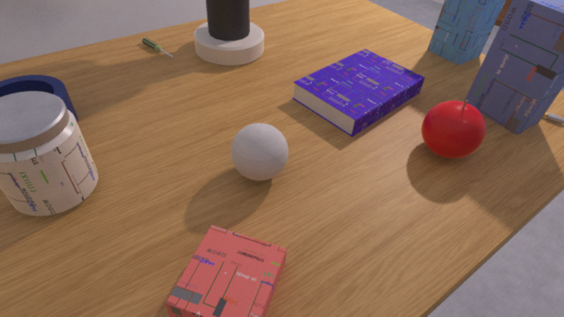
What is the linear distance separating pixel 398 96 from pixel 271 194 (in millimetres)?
257

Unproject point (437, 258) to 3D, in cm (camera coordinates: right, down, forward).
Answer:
(15.8, 10.2, 37.1)

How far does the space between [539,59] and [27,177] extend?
599mm

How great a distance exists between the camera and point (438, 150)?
1.511 feet

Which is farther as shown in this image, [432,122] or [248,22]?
[248,22]

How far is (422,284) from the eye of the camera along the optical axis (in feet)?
1.146

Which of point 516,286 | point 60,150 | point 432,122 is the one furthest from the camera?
point 516,286

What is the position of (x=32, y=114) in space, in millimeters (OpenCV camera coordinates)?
(-233, -41, 340)

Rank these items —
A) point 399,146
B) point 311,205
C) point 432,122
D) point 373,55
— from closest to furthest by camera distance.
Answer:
point 311,205
point 432,122
point 399,146
point 373,55

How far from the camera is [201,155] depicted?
46.1 centimetres

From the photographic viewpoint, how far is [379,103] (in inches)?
20.28

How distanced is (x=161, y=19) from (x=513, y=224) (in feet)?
2.608

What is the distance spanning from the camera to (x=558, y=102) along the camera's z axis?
599 millimetres

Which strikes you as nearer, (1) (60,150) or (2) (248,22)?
(1) (60,150)

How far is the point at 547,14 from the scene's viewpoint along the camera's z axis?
1.457 feet

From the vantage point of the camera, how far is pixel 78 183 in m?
0.378

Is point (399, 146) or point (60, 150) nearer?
point (60, 150)

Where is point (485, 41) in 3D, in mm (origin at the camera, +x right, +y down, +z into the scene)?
(379, -217, 678)

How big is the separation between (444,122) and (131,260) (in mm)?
382

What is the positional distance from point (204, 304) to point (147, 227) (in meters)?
0.123

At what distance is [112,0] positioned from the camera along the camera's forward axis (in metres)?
0.756

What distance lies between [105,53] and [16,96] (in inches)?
11.96

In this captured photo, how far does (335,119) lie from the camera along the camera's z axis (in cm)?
51.6
